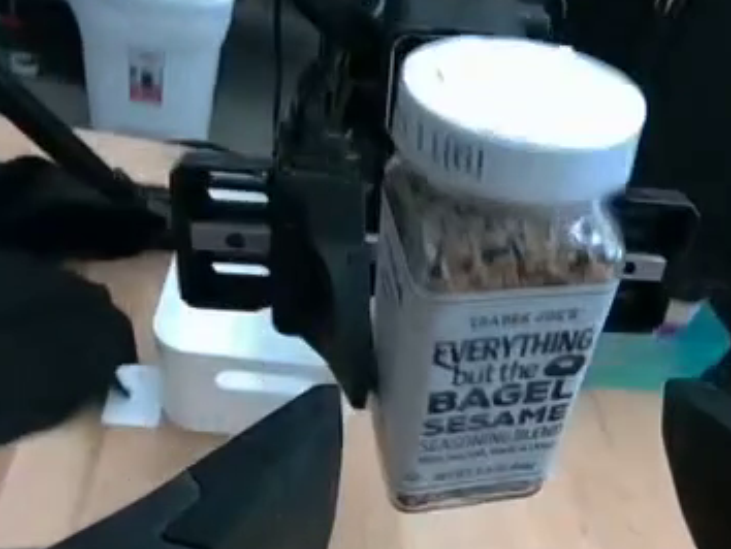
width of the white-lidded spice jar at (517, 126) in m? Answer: 0.05
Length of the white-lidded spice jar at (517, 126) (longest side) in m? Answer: 0.11
